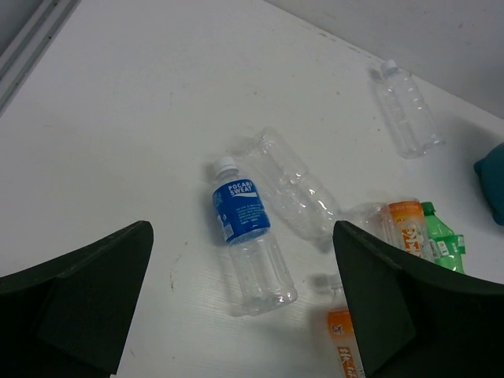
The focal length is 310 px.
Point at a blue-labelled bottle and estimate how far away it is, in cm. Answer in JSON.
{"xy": [264, 279], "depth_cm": 41.4}
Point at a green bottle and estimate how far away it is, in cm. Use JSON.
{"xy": [446, 244], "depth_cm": 47.7}
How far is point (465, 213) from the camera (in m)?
0.60
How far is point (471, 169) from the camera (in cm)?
65.7
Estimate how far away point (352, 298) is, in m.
0.12
